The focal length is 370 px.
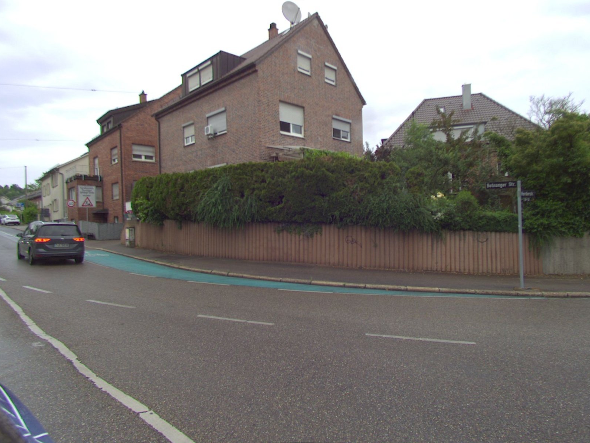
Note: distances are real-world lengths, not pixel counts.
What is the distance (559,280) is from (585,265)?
2.83 meters

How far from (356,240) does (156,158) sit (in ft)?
73.3

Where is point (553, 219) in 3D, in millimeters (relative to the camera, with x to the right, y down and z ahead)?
(9533, -74, 13362)

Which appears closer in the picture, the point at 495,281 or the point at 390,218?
the point at 495,281

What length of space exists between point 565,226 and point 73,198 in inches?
1426

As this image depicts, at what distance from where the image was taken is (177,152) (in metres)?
23.2

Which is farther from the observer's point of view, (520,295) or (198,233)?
(198,233)

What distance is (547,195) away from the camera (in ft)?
44.1

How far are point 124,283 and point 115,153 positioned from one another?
2383 cm

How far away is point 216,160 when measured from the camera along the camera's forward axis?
20147 millimetres

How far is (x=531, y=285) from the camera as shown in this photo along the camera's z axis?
34.7 ft

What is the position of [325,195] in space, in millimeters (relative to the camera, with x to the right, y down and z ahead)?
(1188, -992, 14322)

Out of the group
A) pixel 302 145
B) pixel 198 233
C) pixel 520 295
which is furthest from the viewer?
pixel 302 145

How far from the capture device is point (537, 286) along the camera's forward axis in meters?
10.6

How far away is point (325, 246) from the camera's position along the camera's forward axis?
1437 centimetres

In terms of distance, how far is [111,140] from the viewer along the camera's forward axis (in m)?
30.9

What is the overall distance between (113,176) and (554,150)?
99.1 ft

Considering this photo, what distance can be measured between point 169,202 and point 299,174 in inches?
277

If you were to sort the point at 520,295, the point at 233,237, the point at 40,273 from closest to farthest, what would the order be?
1. the point at 520,295
2. the point at 40,273
3. the point at 233,237

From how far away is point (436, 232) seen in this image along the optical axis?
1358 cm

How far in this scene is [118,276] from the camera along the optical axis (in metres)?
12.0

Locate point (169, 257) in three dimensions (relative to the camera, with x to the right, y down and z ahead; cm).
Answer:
(-581, 164, 1721)

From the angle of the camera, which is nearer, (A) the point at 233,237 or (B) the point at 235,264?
(B) the point at 235,264
